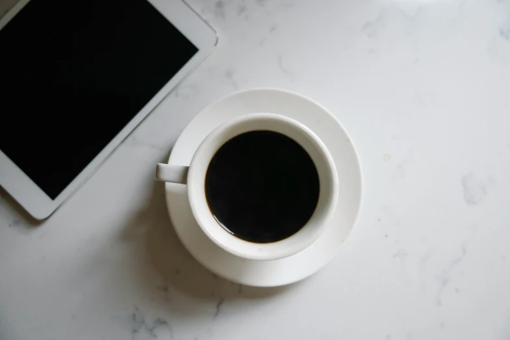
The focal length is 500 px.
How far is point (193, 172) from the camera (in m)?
0.35
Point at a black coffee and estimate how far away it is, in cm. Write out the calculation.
Pixel: (262, 187)
Endpoints: (209, 165), (314, 209)
Size in pixels = √((314 − 209)² + (209 − 165)²) = 114 px
Physical size ≈ 8.6 cm
Depth = focal length × physical size / size in pixels = 500 × 8.6 / 114 = 37.7 cm
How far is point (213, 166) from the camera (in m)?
0.37
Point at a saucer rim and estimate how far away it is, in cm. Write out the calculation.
Pixel: (204, 118)
Endpoints: (258, 89), (264, 284)
Size in pixels = √((264 − 258)² + (284 − 89)²) = 195 px
Physical size ≈ 14.9 cm
Depth = focal length × physical size / size in pixels = 500 × 14.9 / 195 = 38.2 cm
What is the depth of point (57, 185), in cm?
41.0
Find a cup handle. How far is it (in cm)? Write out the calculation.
Pixel: (171, 173)
Endpoints: (155, 171), (187, 175)
Size in pixels = √((187 − 155)² + (175 − 171)²) = 32 px
Physical size ≈ 2.2 cm
Depth = focal length × physical size / size in pixels = 500 × 2.2 / 32 = 34.4 cm
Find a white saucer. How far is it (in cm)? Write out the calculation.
Pixel: (335, 224)
Endpoints: (249, 284), (286, 93)
Size in pixels = √((286 − 249)² + (284 − 93)²) = 195 px
Physical size ≈ 14.9 cm
Depth = focal length × physical size / size in pixels = 500 × 14.9 / 195 = 38.2 cm
